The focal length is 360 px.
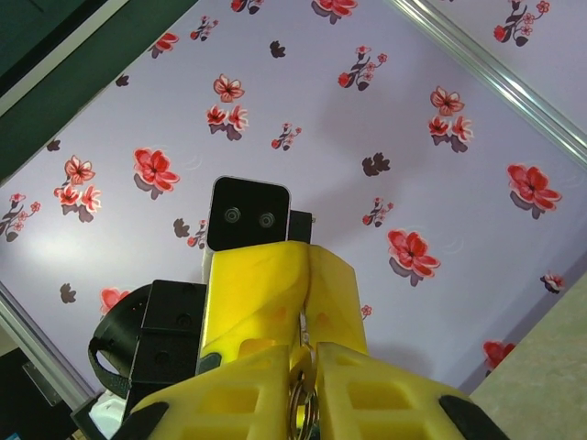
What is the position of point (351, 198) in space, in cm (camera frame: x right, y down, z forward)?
(11.3, -4.5, 72.8)

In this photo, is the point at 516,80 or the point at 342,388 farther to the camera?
the point at 516,80

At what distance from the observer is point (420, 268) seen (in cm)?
70.5

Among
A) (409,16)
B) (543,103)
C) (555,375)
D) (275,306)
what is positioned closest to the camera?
(275,306)

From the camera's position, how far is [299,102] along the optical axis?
75.7 cm

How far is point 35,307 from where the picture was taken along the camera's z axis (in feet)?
2.364

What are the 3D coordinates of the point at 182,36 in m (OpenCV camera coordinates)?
(-0.254, -0.412, 0.791)

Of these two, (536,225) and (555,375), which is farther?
(536,225)

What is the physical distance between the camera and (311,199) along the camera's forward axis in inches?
28.79

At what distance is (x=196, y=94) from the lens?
771mm

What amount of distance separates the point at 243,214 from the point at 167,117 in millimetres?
668

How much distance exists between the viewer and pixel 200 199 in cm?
74.0

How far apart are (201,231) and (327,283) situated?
0.668m

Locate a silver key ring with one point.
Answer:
[302, 403]

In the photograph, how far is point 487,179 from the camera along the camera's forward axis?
2.354ft

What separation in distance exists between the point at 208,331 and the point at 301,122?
696 millimetres

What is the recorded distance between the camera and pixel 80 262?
0.730 meters

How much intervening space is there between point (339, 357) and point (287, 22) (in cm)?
84.1
